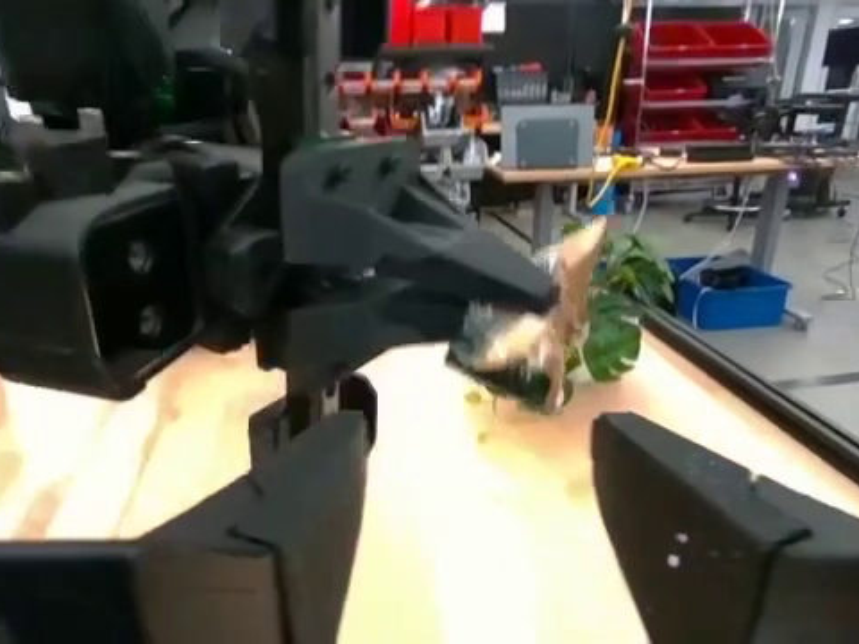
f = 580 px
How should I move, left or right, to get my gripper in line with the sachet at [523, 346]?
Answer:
Right
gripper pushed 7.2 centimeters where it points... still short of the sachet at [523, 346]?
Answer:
No
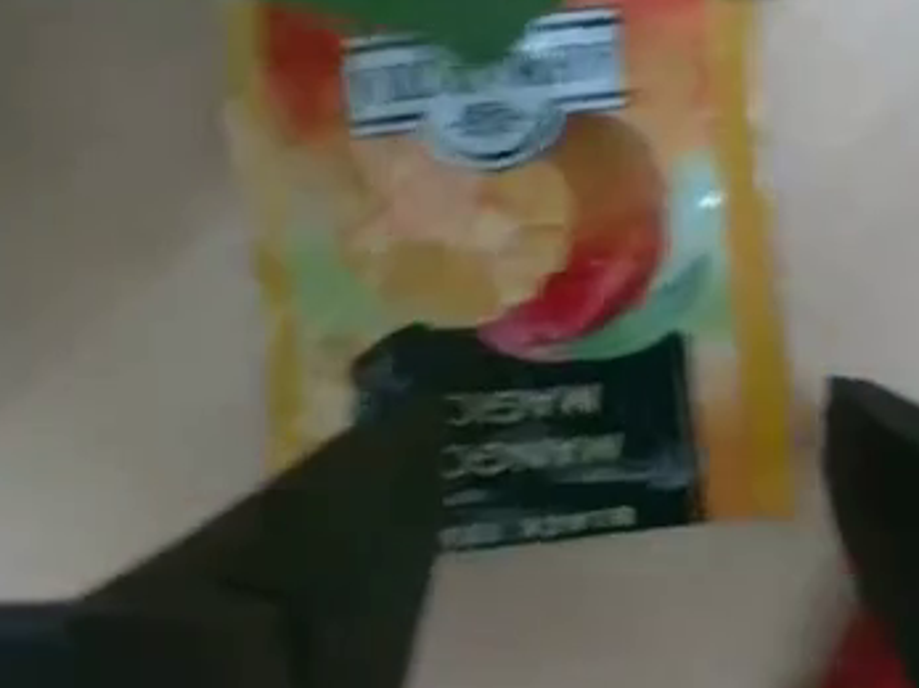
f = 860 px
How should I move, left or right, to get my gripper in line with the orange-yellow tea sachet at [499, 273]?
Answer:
Left
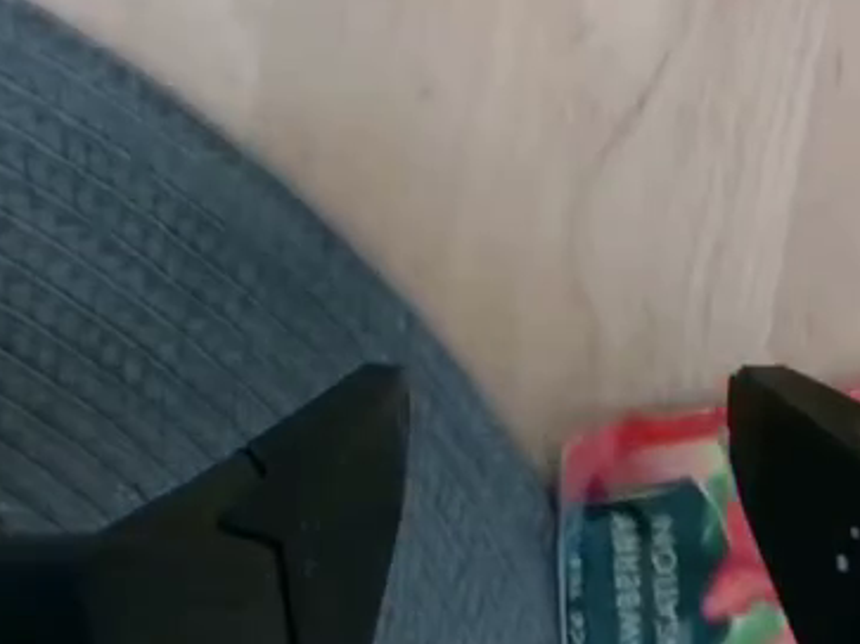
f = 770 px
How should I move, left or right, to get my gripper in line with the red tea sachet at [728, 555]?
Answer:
Right
